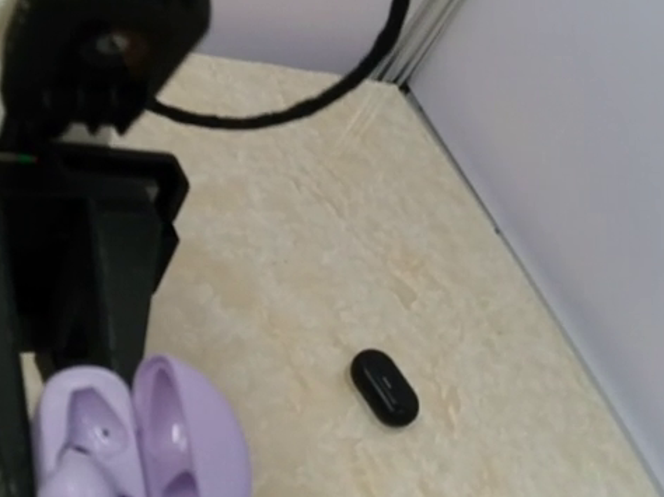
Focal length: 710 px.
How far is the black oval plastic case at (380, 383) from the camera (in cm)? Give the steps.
Real size ~ 6.4 cm
Endpoints: (360, 354), (409, 423)
Size in the image = sqrt((409 - 360)**2 + (423 - 354)**2) = 85 px
Depth = focal length * real size / size in the image = 710 * 6.4 / 85 = 53.5 cm
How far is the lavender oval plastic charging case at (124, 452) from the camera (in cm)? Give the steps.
Real size ~ 4.3 cm
Endpoints: (35, 452), (247, 452)
Size in the image = 247 - 35 = 212 px
Depth = focal length * real size / size in the image = 710 * 4.3 / 212 = 14.4 cm
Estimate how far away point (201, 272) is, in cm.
56.3
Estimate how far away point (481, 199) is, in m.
0.85
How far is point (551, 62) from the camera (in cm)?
77.6
